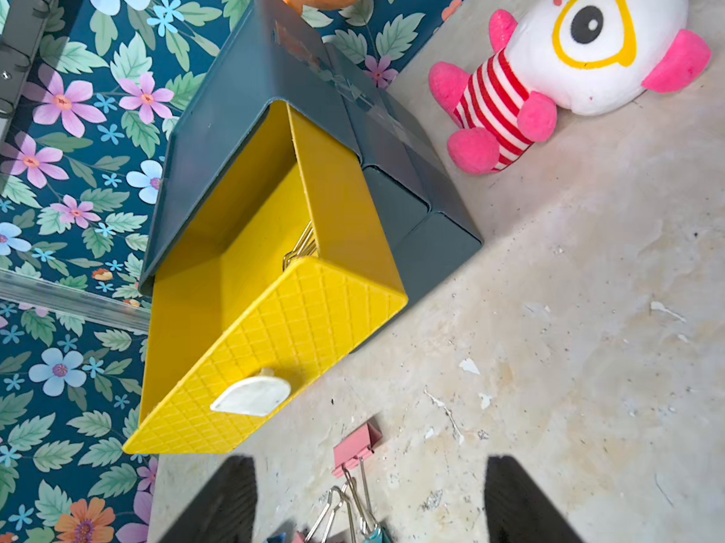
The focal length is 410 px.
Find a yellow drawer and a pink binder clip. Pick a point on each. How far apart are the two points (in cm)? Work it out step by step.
Yellow drawer: pixel (245, 314), depth ≈ 17.7 cm
Pink binder clip: pixel (354, 448), depth ≈ 37.0 cm
Gap across the image ≈ 15.1 cm
Depth gap = 37.0 - 17.7 = 19.3 cm
Distance = sqrt(gap across the image^2 + depth gap^2) = sqrt(15.1^2 + 19.3^2) = 24.5 cm
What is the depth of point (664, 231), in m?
0.263
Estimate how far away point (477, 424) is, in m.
0.310
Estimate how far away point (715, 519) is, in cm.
20.4
